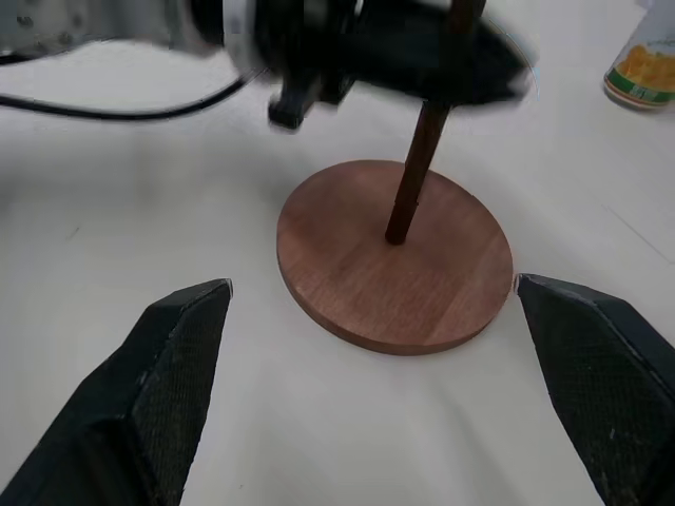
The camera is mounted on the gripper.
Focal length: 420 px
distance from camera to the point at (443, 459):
0.184 metres.
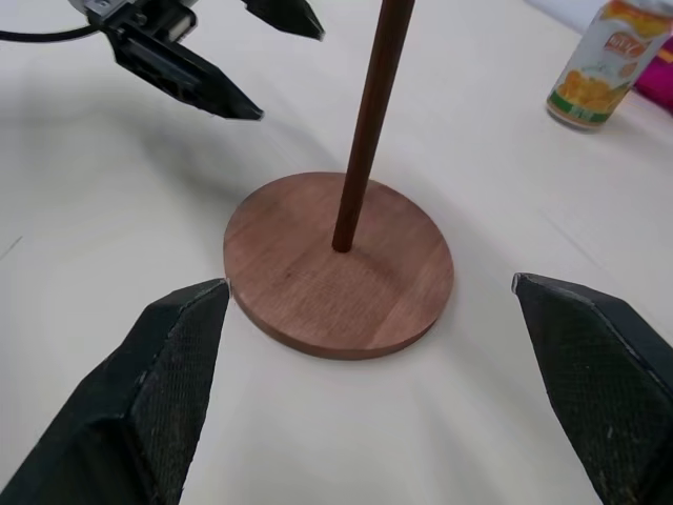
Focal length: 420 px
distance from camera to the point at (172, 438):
0.067 metres.
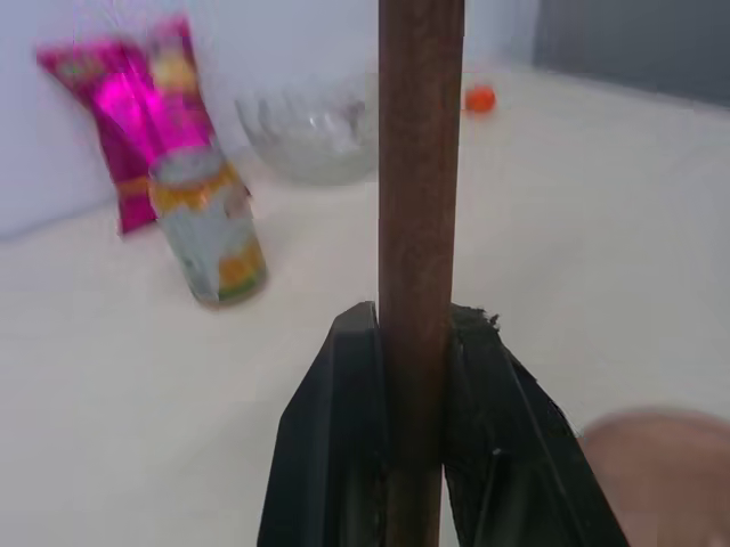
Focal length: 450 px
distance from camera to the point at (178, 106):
0.467 metres.
